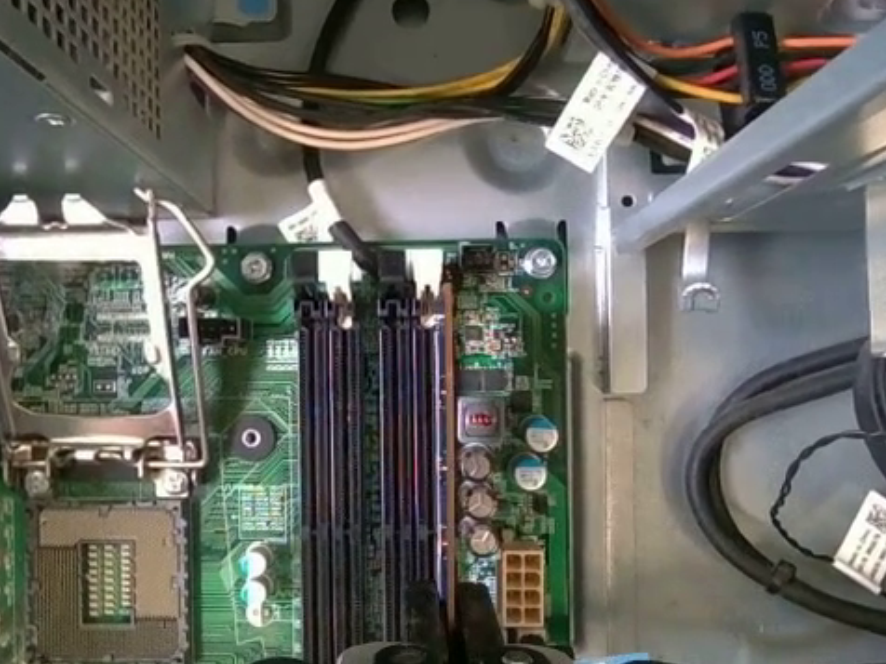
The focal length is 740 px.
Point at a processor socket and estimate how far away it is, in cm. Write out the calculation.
Position in the image: (107, 573)
Edge pixels: (108, 506), (108, 661)
Size in pixels = 661 - 506 = 155 px
True size ≈ 4.0 cm
Distance = focal length × true size / size in pixels = 740 × 4.0 / 155 = 19.1 cm
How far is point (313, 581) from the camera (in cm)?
18.3
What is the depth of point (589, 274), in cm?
19.5
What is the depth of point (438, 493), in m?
0.179
